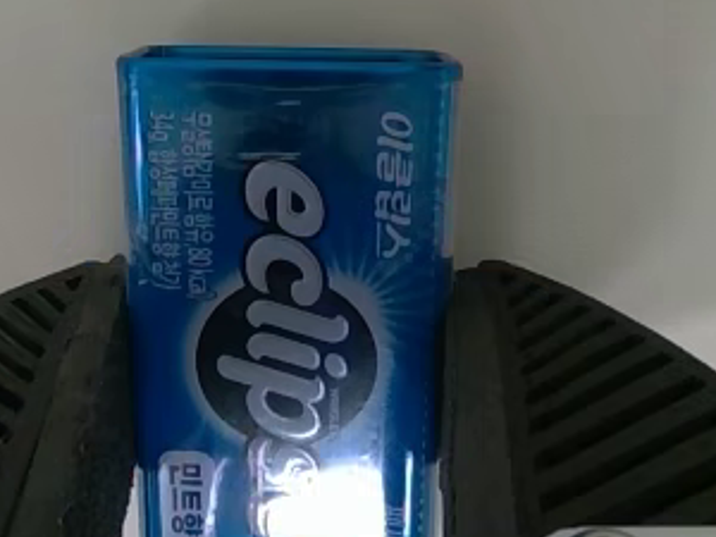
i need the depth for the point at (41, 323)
0.105 m.
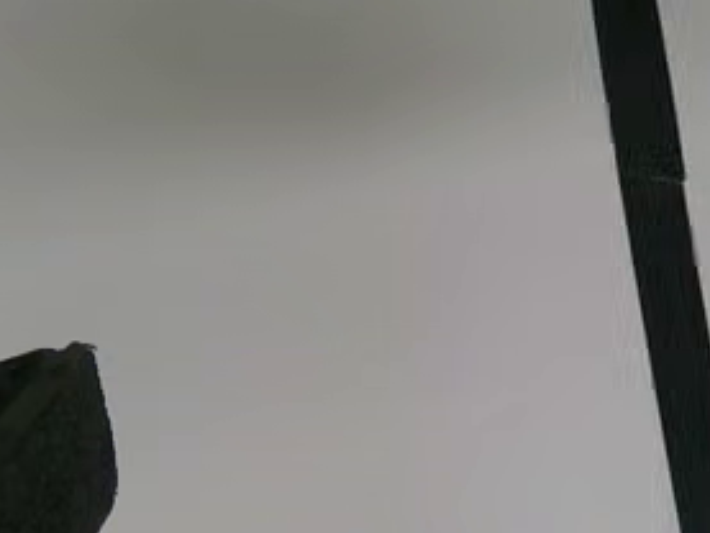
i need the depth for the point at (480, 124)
0.299 m.
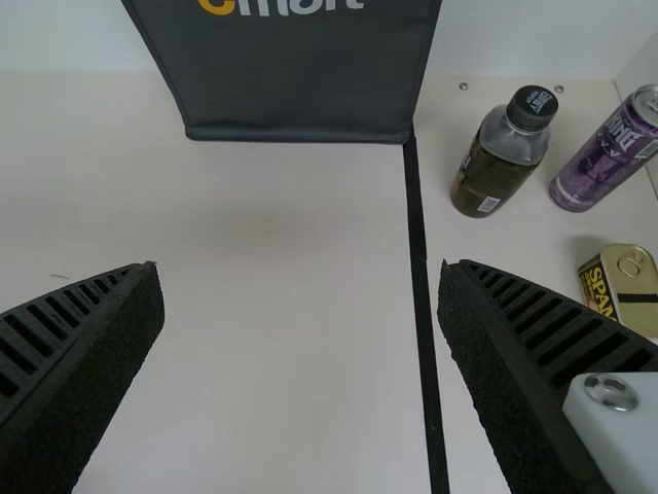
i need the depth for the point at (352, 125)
0.520 m.
